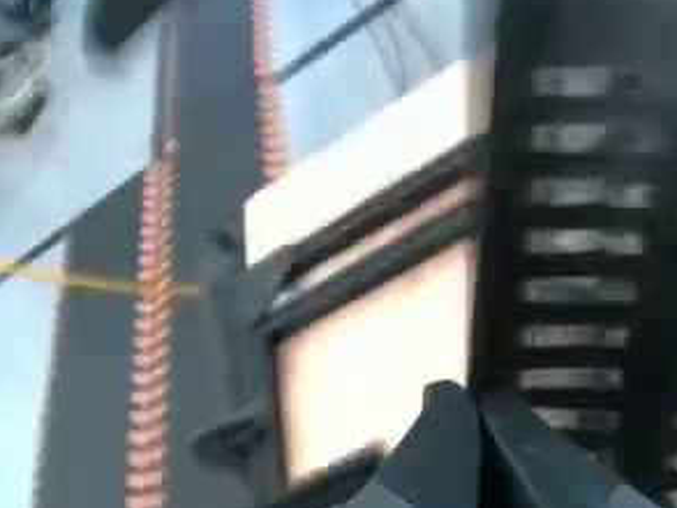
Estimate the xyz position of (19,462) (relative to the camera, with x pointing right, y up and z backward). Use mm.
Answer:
(-929, -615, -2244)

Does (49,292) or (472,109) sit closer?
(472,109)

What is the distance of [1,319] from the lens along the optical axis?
276.1 centimetres

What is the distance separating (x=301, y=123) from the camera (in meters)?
2.15

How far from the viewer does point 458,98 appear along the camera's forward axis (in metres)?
0.65

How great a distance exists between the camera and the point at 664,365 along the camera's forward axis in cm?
11.1

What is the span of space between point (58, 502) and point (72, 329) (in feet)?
1.93

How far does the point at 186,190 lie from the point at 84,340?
1.819 ft

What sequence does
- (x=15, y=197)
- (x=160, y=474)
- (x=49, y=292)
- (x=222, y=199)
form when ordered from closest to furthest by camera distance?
1. (x=160, y=474)
2. (x=222, y=199)
3. (x=49, y=292)
4. (x=15, y=197)

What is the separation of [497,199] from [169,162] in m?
2.51

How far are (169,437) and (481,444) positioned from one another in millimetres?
1880

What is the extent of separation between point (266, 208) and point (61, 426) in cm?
170.7

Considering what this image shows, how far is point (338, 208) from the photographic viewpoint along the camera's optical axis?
68.0cm

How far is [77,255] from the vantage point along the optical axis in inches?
103.24

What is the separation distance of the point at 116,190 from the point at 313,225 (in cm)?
213.7

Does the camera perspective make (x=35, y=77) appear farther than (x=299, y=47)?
Yes

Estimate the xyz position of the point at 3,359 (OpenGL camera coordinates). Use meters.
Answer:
(-1.123, -0.358, -2.610)

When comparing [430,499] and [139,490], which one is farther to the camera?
[139,490]

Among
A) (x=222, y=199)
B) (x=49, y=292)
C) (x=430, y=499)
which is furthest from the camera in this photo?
(x=49, y=292)

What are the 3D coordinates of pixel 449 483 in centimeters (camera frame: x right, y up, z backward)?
(1.1, -2.3, -7.2)

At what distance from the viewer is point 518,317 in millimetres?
111

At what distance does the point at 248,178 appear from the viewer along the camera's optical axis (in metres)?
2.20

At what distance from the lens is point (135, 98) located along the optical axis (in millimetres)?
2958
